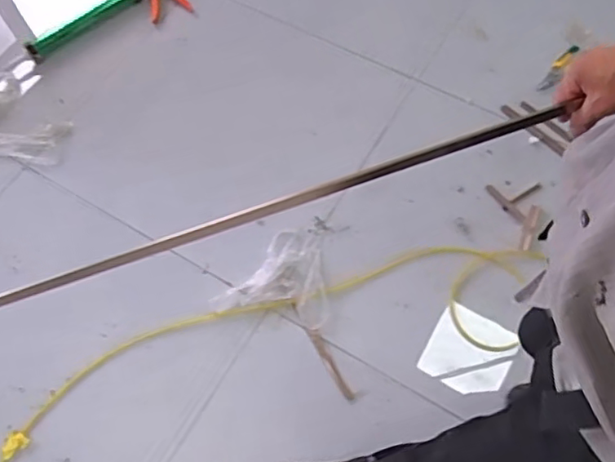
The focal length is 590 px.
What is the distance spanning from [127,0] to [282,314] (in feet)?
3.637

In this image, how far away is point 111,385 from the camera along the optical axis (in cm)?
132.9

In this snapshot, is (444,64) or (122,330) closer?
(122,330)

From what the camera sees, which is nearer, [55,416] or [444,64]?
[55,416]

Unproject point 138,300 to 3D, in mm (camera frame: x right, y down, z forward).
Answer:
(-411, 169, 1422)

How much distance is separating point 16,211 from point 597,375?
5.067 ft

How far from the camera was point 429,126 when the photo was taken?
1655 millimetres

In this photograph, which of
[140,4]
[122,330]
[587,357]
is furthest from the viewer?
[140,4]

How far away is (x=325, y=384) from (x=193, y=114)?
87.9 centimetres

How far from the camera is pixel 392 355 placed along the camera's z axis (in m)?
1.358

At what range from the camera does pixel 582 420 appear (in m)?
0.448

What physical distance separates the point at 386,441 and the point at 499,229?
58.9cm

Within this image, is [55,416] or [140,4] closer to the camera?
[55,416]

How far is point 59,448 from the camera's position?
1.265 meters

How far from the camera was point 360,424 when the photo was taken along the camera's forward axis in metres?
1.290

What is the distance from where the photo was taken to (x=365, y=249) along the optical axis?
1.469 meters

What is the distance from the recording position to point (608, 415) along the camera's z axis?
1.174 ft

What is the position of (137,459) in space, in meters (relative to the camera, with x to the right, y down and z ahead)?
(-0.367, 0.493, 1.266)

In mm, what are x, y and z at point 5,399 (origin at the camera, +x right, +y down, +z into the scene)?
(-686, 382, 1331)

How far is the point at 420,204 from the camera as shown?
4.930ft

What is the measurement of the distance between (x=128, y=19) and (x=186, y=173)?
0.533 m

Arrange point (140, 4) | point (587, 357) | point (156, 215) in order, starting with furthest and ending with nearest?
point (140, 4)
point (156, 215)
point (587, 357)

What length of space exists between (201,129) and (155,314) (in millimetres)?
579
